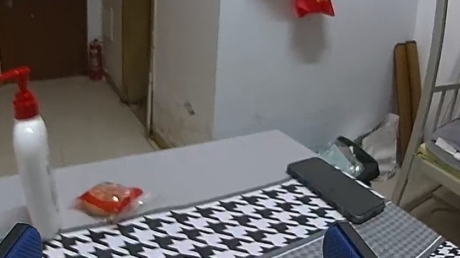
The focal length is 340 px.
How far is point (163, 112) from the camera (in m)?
2.137
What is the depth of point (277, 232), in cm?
40.4
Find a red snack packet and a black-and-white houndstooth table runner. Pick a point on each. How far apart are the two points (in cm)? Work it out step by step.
Red snack packet: pixel (110, 199), depth ≈ 42.4 cm
Black-and-white houndstooth table runner: pixel (157, 250), depth ≈ 37.3 cm
Difference in the image plane ≈ 8.0 cm
Depth difference = 42.4 - 37.3 = 5.1 cm
Total distance = √(difference in the image plane² + depth difference²) = √(8.0² + 5.1²) = 9.5 cm
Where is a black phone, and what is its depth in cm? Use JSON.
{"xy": [337, 189], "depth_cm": 46.9}
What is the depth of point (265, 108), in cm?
162.8
